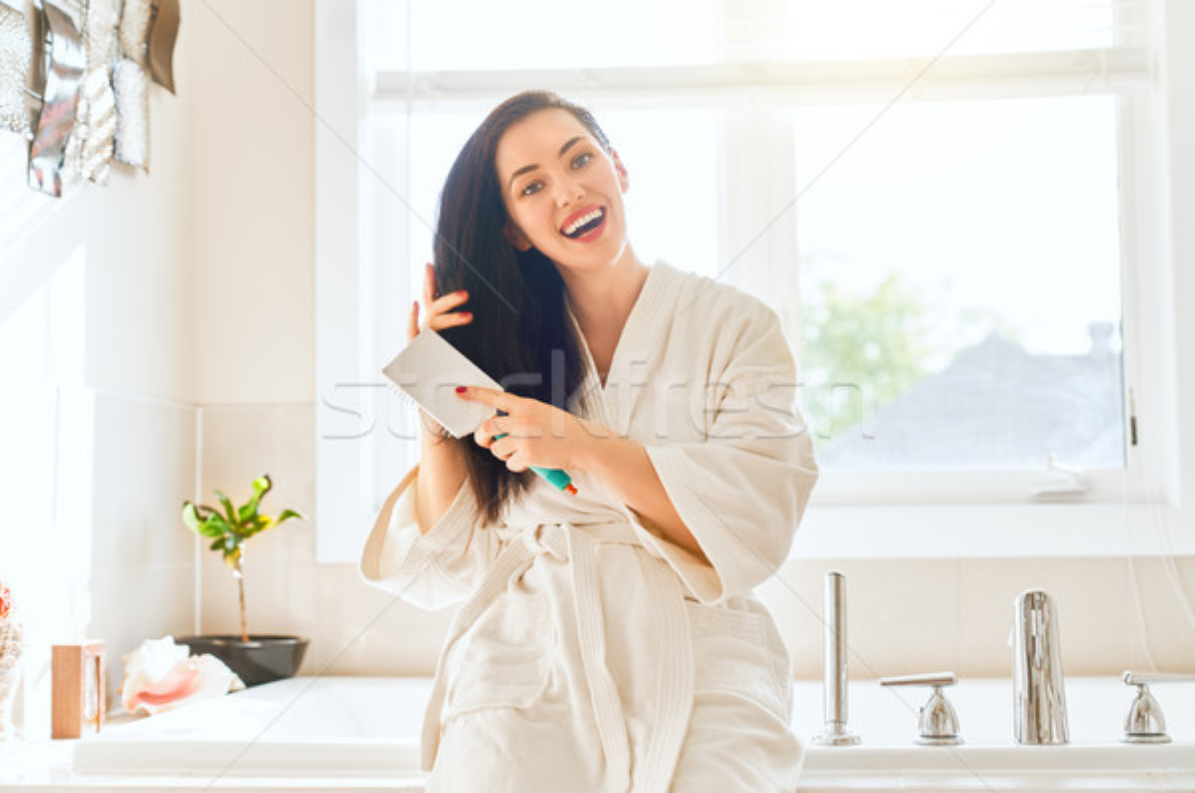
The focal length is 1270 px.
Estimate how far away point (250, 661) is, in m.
2.05
